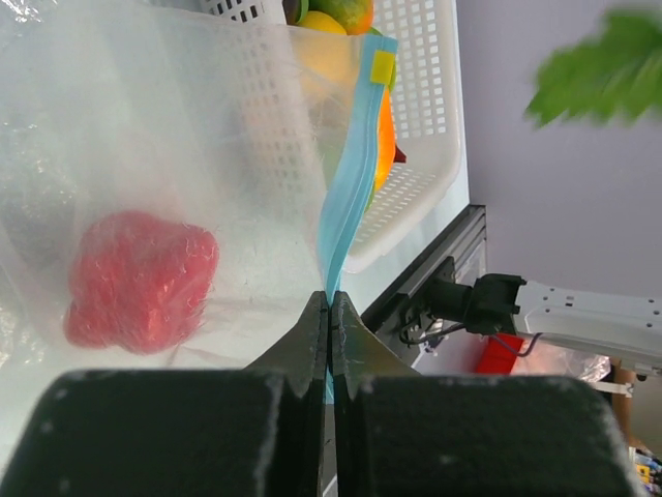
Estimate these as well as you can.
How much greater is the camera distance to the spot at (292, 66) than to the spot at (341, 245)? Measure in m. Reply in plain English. By about 0.119 m.
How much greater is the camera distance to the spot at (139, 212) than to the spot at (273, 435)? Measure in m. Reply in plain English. By about 0.233 m.
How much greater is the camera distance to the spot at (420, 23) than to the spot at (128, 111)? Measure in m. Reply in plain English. By about 0.161 m.
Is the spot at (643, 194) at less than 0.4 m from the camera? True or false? False.
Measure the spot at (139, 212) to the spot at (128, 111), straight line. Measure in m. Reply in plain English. I get 0.065 m.
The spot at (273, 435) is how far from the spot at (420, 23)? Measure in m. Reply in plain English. It's about 0.468 m.
